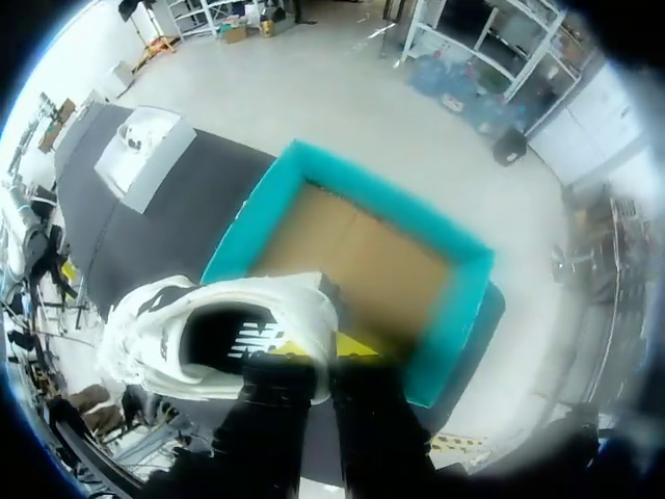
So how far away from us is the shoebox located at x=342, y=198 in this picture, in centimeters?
The depth is 45.9 centimeters.

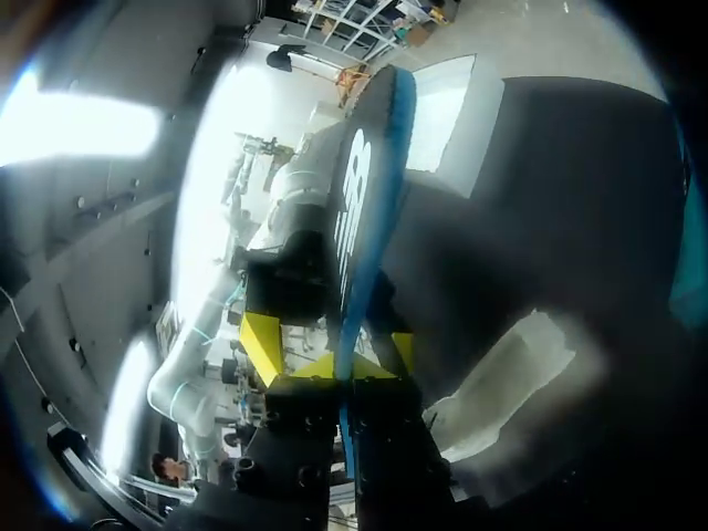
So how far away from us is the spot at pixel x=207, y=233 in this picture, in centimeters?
The depth is 391.0 centimeters.

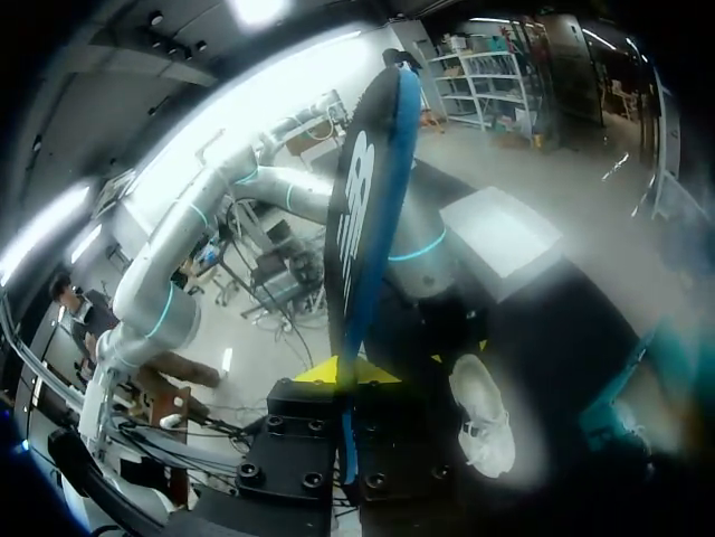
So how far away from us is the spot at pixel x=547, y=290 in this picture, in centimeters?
The depth is 48.7 centimeters.

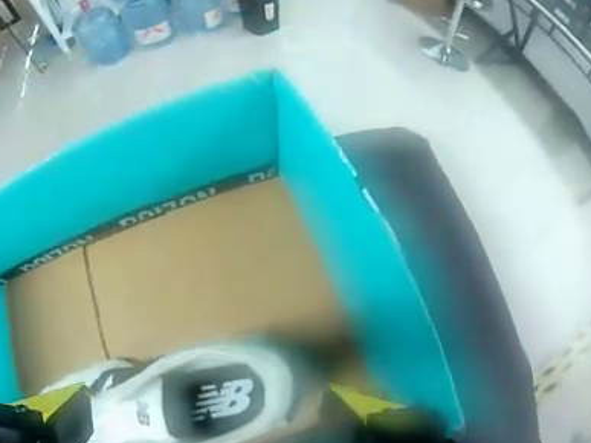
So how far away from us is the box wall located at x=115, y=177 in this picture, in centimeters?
The depth is 25.9 centimeters.

